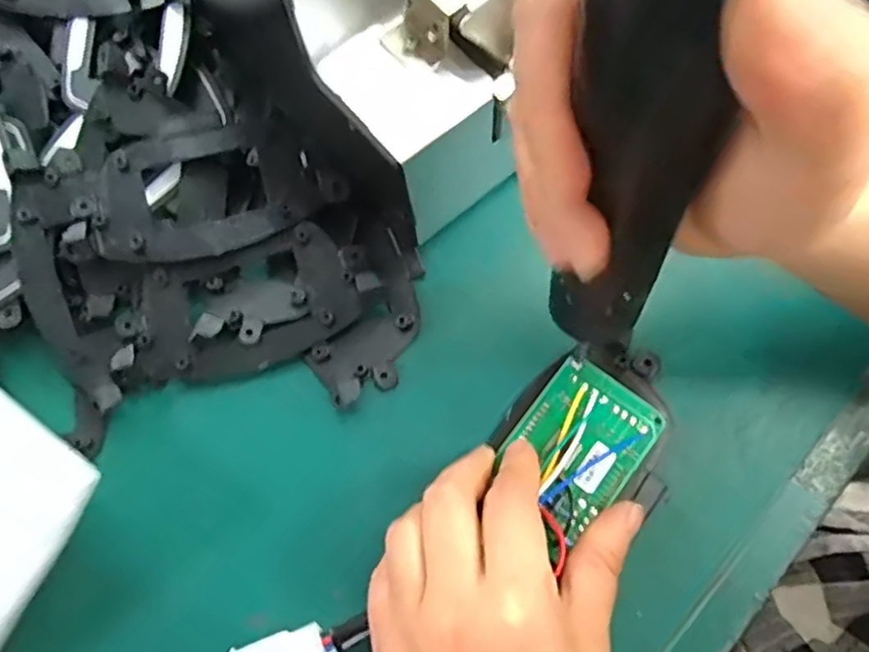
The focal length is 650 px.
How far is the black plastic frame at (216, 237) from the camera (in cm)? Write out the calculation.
Edge pixels: (95, 230), (318, 189)
Actual size ≈ 10.6 cm
Apparent size = sqrt((318 - 95)^2 + (230 - 189)^2) = 227 px
Distance from the camera = focal length * actual size / apparent size = 650 * 10.6 / 227 = 30.4 cm
